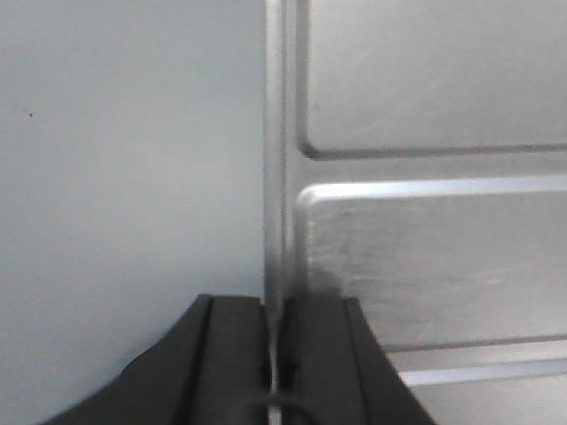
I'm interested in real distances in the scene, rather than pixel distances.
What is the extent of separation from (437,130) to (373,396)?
68 mm

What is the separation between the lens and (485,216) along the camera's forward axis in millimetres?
136

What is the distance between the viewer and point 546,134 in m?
0.13

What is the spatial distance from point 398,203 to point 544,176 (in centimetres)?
3.4

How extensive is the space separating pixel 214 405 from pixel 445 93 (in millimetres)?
84

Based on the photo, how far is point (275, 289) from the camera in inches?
5.16

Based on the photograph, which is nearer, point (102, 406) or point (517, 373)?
point (102, 406)

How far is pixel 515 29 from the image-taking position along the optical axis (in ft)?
0.41

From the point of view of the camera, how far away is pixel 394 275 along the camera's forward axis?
13.7 cm

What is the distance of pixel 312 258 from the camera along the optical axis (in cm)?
13.3

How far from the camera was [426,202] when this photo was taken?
13.4cm

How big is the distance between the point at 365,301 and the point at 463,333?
2.6cm

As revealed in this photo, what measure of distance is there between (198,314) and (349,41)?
6.5 cm

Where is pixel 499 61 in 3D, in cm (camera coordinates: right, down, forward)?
(4.6, -3.2, 12.8)

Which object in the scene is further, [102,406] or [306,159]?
[306,159]

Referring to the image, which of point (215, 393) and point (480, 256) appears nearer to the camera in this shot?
point (215, 393)

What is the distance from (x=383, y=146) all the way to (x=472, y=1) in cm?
3.5

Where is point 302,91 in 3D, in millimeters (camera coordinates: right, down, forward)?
(4, -26, 126)

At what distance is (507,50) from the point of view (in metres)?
0.13

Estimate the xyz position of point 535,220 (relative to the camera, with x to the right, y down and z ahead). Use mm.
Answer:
(58, 2, 137)

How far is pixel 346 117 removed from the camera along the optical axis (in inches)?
5.03
